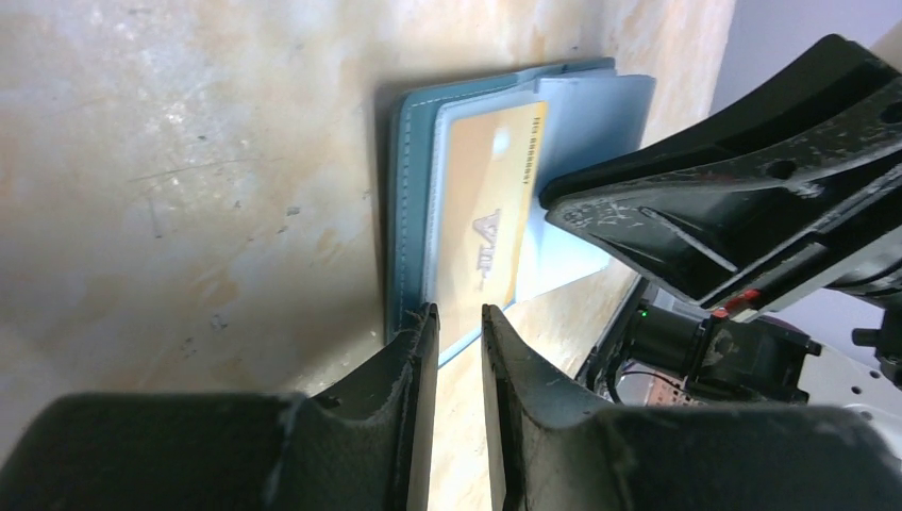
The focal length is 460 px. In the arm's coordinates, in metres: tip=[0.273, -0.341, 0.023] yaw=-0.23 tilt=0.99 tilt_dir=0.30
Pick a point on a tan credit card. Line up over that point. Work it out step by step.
Tan credit card: at (496, 137)
Going straight down, the gripper lands at: (437, 306)
Gap right in the image ≈ 0.022 m
Gap up in the image ≈ 0.054 m
Image right, in the arm's axes = (cos(yaw), sin(yaw)) = (cos(-0.23), sin(-0.23)) = (0.974, -0.228)
Image up, in the arm's axes = (-sin(yaw), cos(yaw)) = (0.228, 0.974)
Move = gap right · image right + gap up · image up = 0.022 · (0.974, -0.228) + 0.054 · (0.228, 0.974) = (0.034, 0.048) m
New position = tip + move = (0.273, -0.341) + (0.034, 0.048) = (0.307, -0.293) m
Distance to move = √(0.034² + 0.048²) = 0.059 m
Lined up before moving (within 0.02 m)? 0.059 ≥ 0.02, so no
